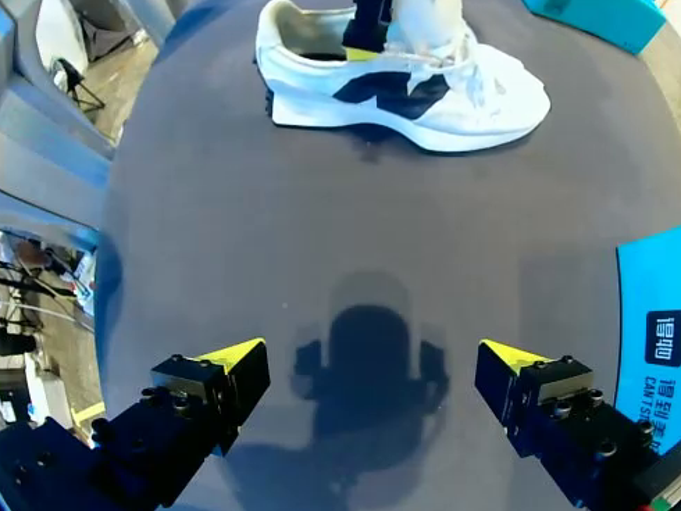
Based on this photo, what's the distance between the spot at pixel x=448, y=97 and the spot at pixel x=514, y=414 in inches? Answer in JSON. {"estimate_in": 9.6}
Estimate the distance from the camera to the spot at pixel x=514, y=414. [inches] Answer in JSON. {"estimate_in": 2.8}
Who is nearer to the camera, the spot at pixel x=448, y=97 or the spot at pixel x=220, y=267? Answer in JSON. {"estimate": "spot at pixel x=448, y=97"}
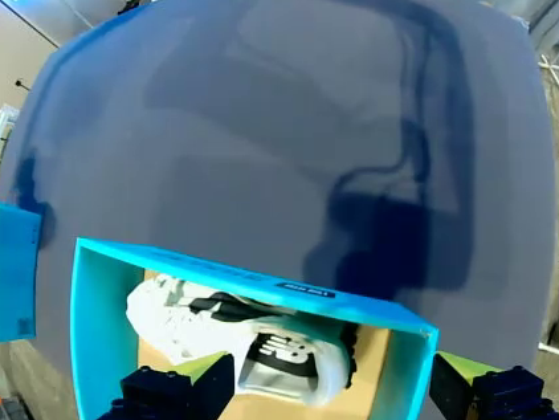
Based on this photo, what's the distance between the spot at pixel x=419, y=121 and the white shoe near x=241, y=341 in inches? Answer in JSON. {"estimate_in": 13.9}
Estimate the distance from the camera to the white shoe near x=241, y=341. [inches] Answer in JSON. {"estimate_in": 9.1}
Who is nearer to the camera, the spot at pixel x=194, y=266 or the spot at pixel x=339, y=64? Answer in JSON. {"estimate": "spot at pixel x=194, y=266"}
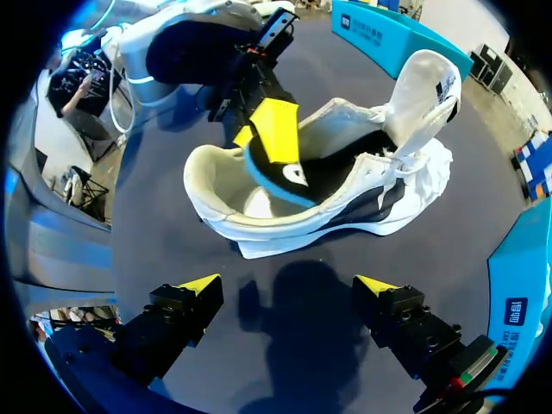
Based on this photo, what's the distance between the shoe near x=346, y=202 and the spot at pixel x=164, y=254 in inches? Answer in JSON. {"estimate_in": 9.3}
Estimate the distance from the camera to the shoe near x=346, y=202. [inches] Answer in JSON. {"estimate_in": 4.3}
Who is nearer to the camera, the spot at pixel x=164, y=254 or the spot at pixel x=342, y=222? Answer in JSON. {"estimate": "spot at pixel x=342, y=222"}
